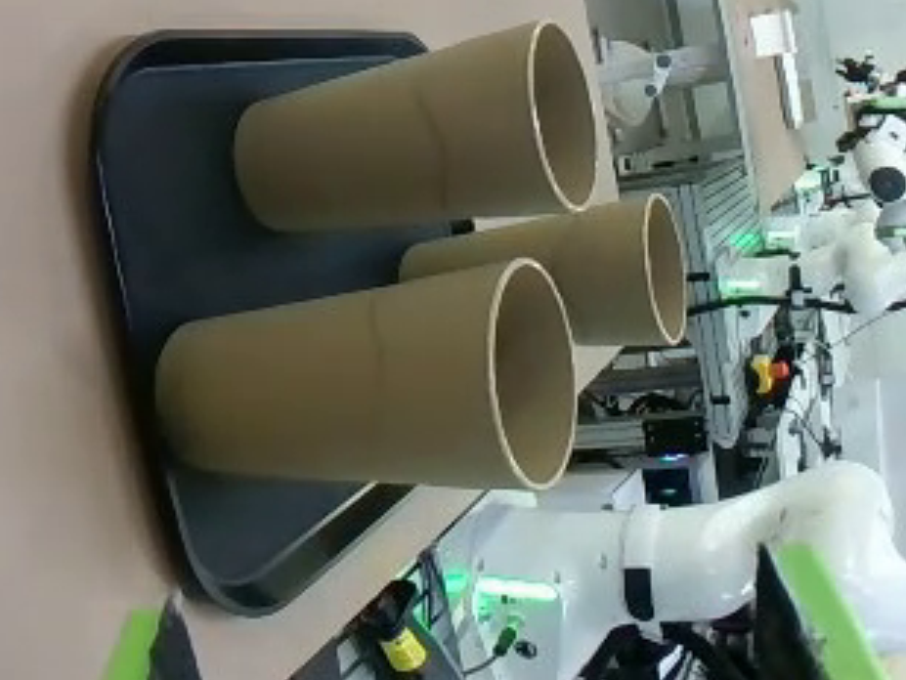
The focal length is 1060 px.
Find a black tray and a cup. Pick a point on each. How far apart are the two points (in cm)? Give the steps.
Black tray: at (186, 247), depth: about 45.7 cm
Cup: at (426, 379), depth: about 36.3 cm
Gap across the image: about 11.9 cm
Depth gap = 45.7 - 36.3 = 9.4 cm
Straight-line distance = sqrt(gap across the image^2 + depth gap^2) = sqrt(11.9^2 + 9.4^2) = 15.2 cm
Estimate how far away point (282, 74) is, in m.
0.544
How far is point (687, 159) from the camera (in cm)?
317.8
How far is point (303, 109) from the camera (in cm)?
47.9
